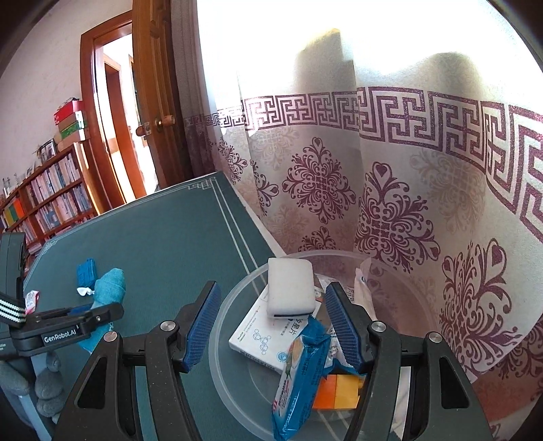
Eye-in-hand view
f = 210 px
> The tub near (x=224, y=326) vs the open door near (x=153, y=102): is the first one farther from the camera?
Nope
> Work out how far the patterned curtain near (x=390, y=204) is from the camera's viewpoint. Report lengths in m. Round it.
0.18m
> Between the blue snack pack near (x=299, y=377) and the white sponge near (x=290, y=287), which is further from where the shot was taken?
The white sponge
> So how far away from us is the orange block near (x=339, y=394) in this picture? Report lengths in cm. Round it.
12cm
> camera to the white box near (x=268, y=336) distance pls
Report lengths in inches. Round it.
7in
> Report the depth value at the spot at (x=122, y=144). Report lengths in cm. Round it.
169cm
